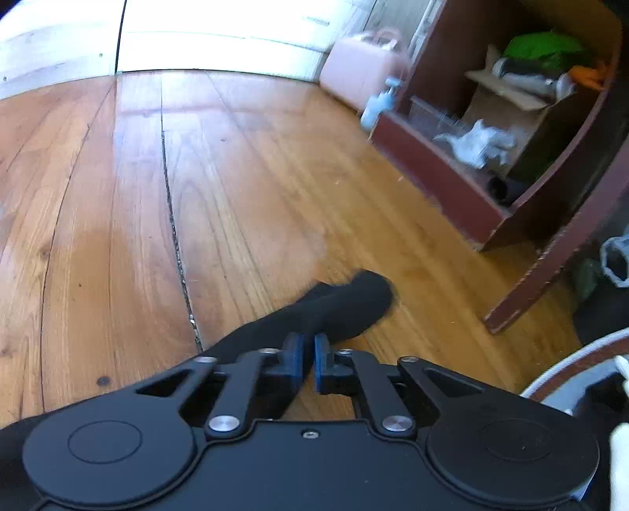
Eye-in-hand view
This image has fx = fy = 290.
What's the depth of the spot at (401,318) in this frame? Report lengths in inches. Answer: 10.7in
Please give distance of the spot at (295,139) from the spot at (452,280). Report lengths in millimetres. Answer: 326mm
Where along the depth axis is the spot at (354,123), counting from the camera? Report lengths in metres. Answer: 0.620m
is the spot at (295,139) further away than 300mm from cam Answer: yep
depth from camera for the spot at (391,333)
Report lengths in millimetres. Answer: 254mm
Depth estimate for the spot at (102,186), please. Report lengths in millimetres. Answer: 239mm
